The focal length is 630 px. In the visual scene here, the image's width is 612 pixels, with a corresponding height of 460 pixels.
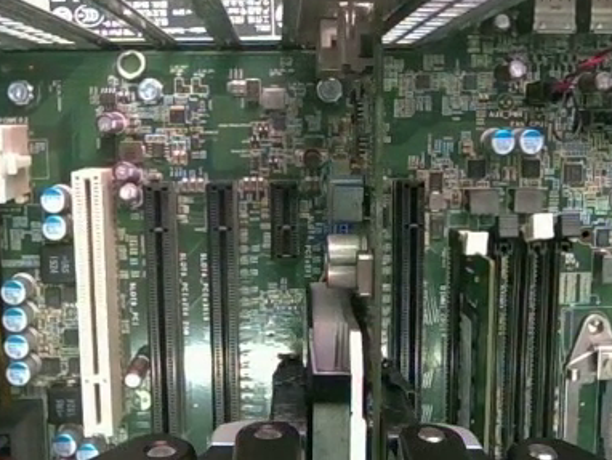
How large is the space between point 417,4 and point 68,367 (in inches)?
6.50

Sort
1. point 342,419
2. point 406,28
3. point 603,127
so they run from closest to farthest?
point 342,419
point 406,28
point 603,127

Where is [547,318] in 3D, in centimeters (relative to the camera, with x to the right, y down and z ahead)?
(8.3, 3.0, 21.9)

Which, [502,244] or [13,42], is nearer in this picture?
[13,42]

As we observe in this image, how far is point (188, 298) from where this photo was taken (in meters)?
0.214

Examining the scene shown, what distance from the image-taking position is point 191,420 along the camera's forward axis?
0.221 m

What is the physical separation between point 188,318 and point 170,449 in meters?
0.116

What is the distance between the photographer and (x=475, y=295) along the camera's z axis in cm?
20.4

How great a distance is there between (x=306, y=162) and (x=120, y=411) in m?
0.104

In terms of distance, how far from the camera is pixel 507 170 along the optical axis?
212mm

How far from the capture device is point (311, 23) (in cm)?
15.6

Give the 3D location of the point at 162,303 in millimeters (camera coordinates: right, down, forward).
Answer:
(-48, 25, 214)

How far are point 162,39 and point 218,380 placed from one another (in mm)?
114

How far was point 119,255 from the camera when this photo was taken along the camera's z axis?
21.1 centimetres

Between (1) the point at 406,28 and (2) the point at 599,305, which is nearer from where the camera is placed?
(1) the point at 406,28

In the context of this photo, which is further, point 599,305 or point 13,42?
point 599,305

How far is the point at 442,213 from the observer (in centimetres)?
21.3

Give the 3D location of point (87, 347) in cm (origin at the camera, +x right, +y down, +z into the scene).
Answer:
(-7.0, 3.7, 20.4)

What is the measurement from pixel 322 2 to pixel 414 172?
0.297 ft

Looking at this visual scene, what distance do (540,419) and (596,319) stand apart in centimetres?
4.0

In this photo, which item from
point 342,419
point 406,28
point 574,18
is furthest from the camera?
point 574,18

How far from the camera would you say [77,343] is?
0.215m

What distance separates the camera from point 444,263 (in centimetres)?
21.6
